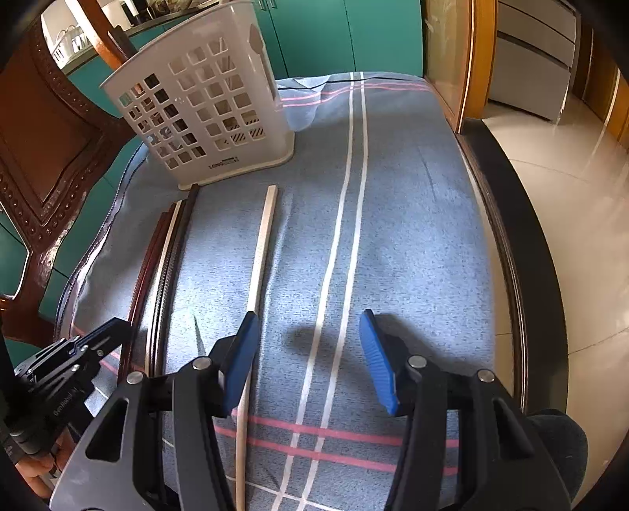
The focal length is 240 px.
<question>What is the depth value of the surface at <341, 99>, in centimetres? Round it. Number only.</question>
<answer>24</answer>
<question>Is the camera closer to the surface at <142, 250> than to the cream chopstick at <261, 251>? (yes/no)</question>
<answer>No</answer>
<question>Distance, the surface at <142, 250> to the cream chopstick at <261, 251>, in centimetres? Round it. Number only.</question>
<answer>14</answer>
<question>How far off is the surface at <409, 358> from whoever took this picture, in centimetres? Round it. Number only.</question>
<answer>8</answer>
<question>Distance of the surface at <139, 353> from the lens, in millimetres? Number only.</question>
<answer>150</answer>
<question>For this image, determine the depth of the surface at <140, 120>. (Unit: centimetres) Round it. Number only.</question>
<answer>16</answer>
